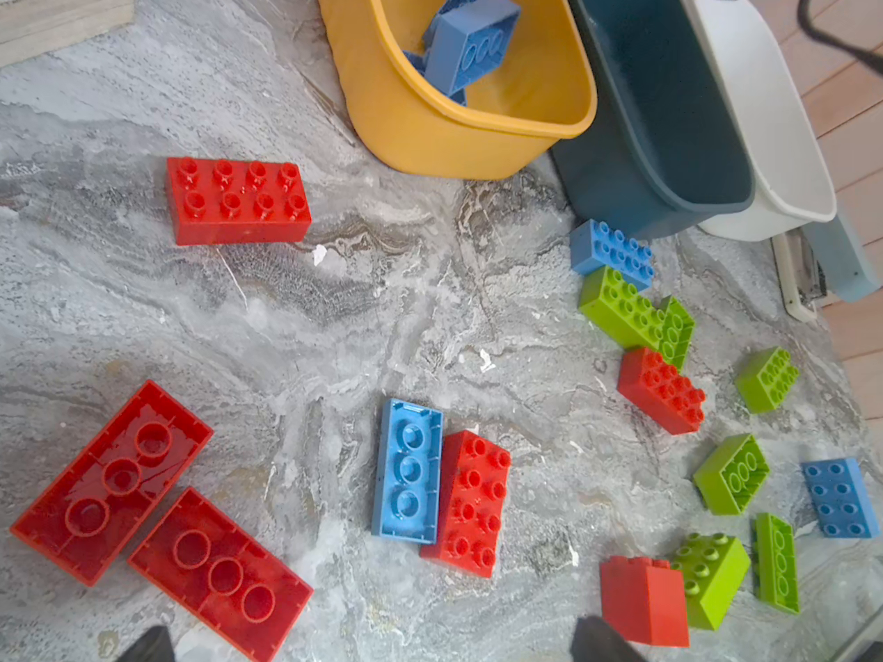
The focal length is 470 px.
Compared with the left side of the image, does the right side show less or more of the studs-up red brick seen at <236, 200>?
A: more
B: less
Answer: B
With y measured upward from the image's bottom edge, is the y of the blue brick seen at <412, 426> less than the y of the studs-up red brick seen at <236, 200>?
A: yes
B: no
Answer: A
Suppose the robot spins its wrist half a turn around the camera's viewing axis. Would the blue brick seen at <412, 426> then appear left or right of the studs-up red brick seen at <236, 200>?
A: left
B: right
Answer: A
